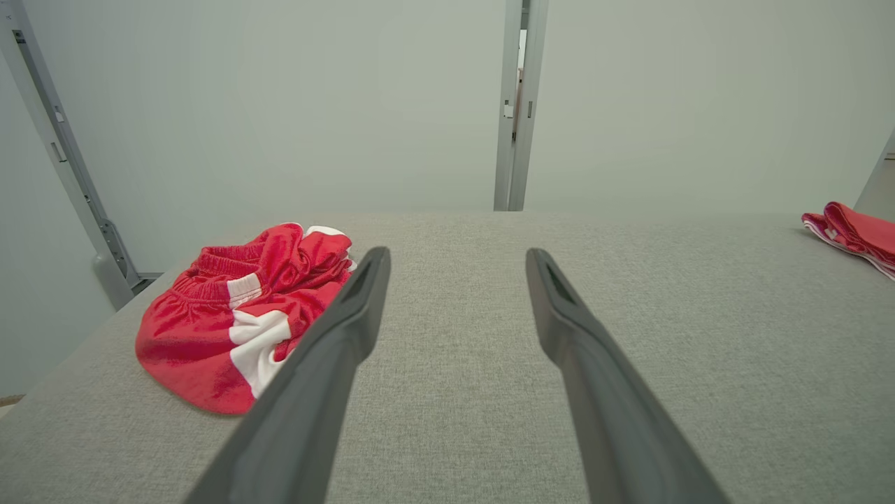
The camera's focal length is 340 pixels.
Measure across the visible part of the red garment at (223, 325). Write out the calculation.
True size ≈ 17.5 cm
Edge pixels: (173, 391), (299, 226)
Size in pixels = √((299 - 173)² + (391 - 226)²) = 208 px
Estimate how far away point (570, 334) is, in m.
0.078
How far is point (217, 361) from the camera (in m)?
0.227
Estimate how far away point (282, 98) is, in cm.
73.2
